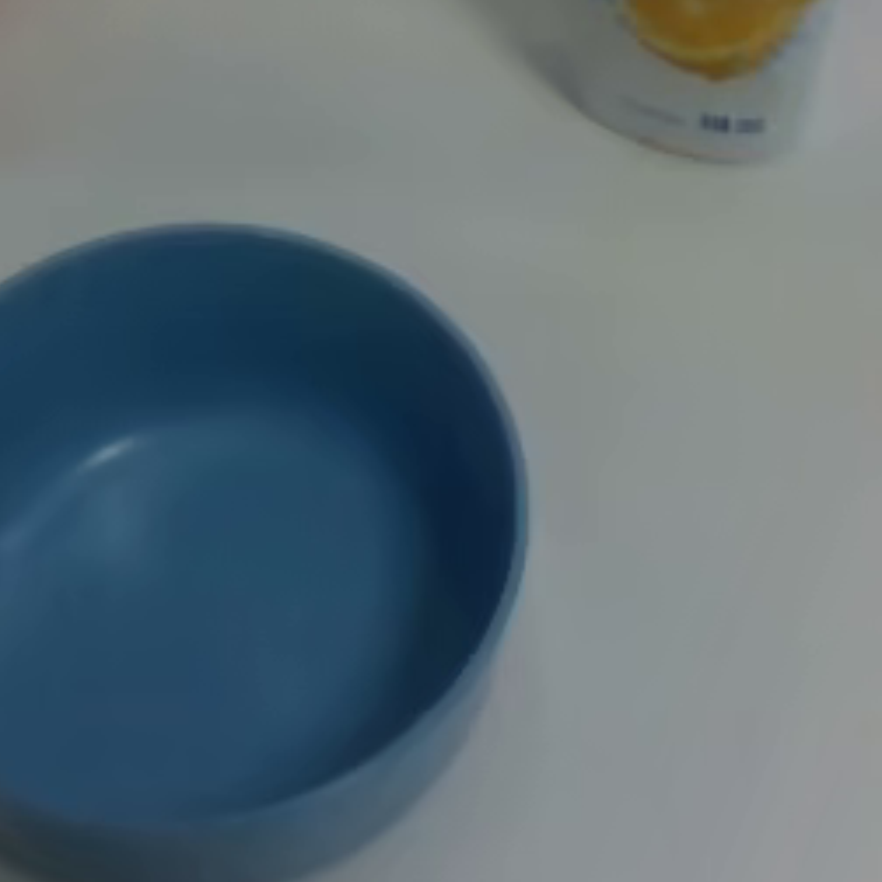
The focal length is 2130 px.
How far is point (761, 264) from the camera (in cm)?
45.6
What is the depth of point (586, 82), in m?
0.47
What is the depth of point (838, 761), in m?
0.39
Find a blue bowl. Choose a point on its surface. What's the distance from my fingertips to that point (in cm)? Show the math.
Where the fingertips would meet: at (465, 739), depth ≈ 12.0 cm
Blue bowl: at (183, 554), depth ≈ 40.1 cm
Ahead = object depth - fingertip depth = 40.1 - 12.0 = 28.1 cm
Right of the fingertips ≈ -4.7 cm
Down from the fingertips ≈ 3.5 cm
Straight-line distance = sqrt(ahead^2 + right^2 + down^2) = sqrt(28.1^2 + (-4.7)^2 + 3.5^2) = 28.7 cm
